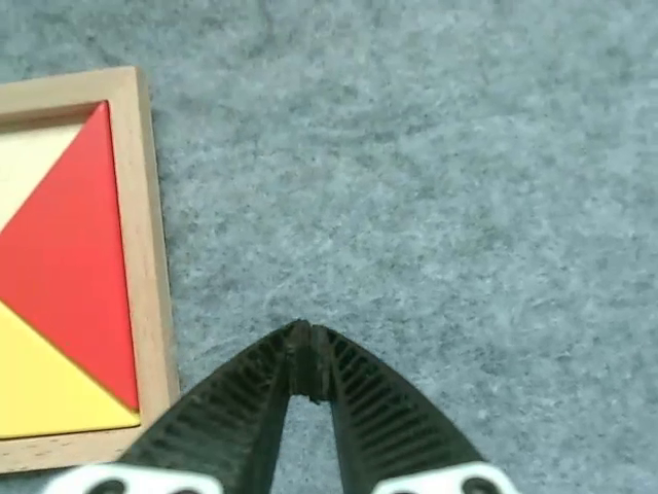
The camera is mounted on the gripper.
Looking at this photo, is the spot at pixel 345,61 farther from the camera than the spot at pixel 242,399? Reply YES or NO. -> YES.
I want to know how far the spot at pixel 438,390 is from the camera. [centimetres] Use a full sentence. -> The depth of the spot at pixel 438,390 is 14.5cm.
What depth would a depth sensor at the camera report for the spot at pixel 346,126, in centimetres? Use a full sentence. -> The scene depth at the spot at pixel 346,126 is 15.2cm.
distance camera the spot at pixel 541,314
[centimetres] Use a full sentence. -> The camera sees the spot at pixel 541,314 at a depth of 14.4cm.
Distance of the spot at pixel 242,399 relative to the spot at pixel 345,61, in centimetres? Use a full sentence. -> Going straight from the spot at pixel 345,61 to the spot at pixel 242,399 covers 11.1cm.
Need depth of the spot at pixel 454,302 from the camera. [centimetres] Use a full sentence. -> Along the camera's viewing axis, the spot at pixel 454,302 is 14.6cm out.
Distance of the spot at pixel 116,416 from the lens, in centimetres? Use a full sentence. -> The spot at pixel 116,416 lies at roughly 13.9cm from the camera.
